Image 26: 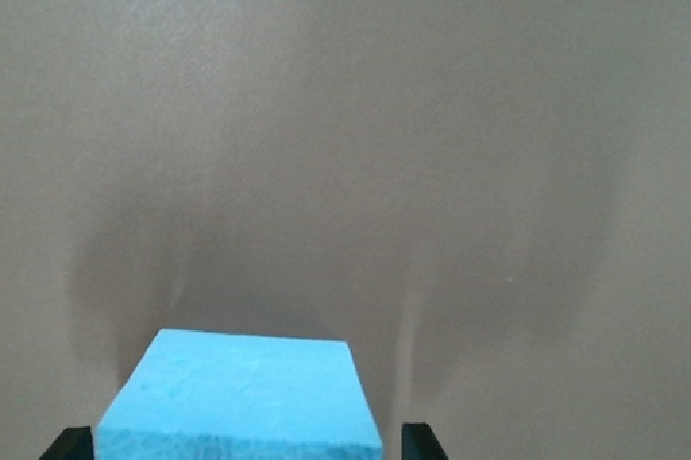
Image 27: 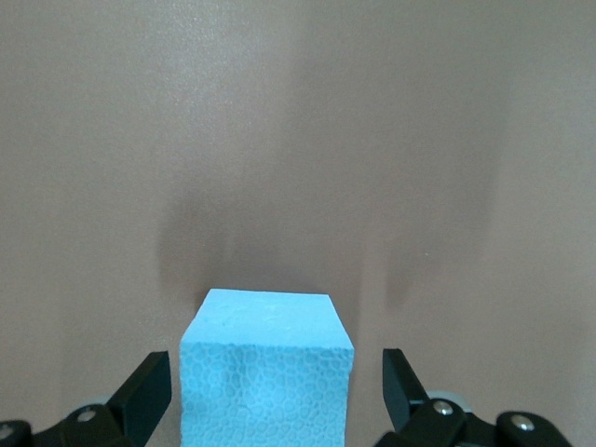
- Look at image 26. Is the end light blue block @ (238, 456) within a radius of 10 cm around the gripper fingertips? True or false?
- true
